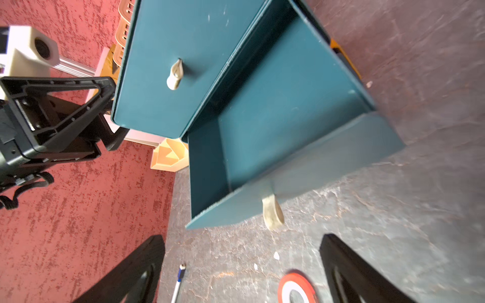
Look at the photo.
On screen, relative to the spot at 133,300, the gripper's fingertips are higher.
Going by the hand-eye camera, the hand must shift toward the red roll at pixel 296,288 down.
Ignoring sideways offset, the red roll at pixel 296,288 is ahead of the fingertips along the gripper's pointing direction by 53 millimeters.
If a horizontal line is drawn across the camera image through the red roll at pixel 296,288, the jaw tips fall above it.
